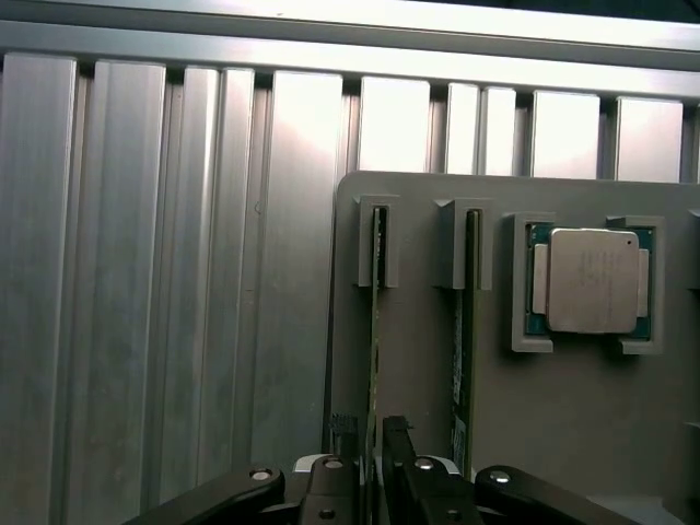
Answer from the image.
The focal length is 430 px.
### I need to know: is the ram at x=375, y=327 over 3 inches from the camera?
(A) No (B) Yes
B

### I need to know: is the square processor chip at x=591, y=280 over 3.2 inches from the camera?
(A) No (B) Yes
B

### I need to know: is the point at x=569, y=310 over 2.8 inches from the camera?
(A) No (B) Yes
B

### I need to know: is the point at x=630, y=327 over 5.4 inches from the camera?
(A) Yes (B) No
A

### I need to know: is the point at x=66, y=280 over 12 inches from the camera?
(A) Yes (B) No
B

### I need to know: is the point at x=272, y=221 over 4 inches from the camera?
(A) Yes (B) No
A

